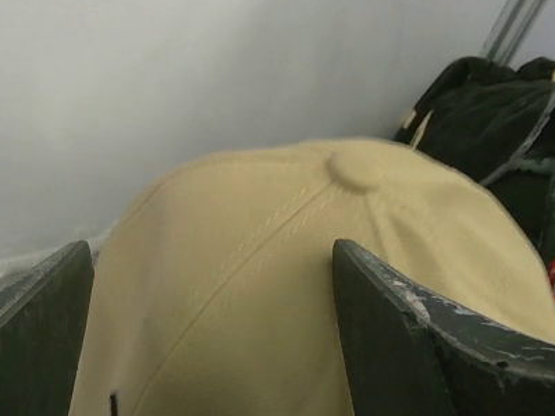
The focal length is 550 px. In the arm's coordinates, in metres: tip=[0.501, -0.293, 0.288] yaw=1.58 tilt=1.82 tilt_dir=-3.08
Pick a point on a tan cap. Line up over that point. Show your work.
Tan cap: at (212, 409)
Spot straight below the gripper: (206, 268)
Error right in the image ≈ 0.007 m
Error up in the image ≈ -0.027 m
Image right, in the arm's axes = (cos(yaw), sin(yaw)) = (cos(1.58), sin(1.58)) = (-0.009, 1.000)
Image up, in the arm's axes = (-sin(yaw), cos(yaw)) = (-1.000, -0.009)
Move = error right * image right + error up * image up = 0.007 * (-0.009, 1.000) + (-0.027) * (-1.000, -0.009) = (0.027, 0.007) m
Target = tip + move = (0.501, -0.293) + (0.027, 0.007) = (0.528, -0.286) m
Length of the move = sqrt(0.027^2 + 0.007^2) = 0.028 m
Lined up already (within 0.02 m)? 0.028 >= 0.02, so no
